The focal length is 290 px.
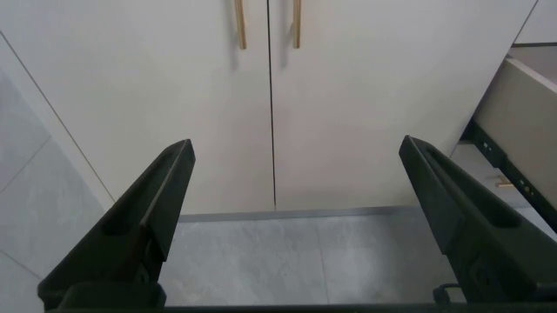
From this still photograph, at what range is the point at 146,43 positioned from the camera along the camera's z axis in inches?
16.50

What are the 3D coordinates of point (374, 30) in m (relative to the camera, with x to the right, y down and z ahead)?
(0.151, -0.199, 0.426)

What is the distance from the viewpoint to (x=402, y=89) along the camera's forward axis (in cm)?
50.1

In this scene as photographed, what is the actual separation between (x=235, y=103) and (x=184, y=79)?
3.62 inches

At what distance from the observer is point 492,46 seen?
456 mm

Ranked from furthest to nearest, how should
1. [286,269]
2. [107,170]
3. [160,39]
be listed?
[286,269] > [107,170] > [160,39]

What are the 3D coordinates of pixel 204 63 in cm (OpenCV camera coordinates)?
(-11.3, -15.6, 44.7)

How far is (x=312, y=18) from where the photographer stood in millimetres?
408

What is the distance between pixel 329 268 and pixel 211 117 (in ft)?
1.575

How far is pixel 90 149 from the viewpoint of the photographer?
1.805 ft

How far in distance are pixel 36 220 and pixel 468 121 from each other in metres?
0.840

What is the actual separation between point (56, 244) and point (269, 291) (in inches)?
18.12

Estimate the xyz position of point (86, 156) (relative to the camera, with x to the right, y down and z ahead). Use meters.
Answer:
(-0.380, -0.008, 0.561)

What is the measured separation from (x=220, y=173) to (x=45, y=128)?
1.087 ft

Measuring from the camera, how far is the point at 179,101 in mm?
490

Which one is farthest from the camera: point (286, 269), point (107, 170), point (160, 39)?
point (286, 269)

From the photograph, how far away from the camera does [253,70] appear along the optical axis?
0.461 metres

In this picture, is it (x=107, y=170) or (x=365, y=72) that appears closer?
(x=365, y=72)

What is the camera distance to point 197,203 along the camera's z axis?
684 mm

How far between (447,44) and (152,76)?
481 mm

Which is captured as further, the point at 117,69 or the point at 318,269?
the point at 318,269

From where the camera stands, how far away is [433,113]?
1.780 feet

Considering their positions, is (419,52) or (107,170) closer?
(419,52)
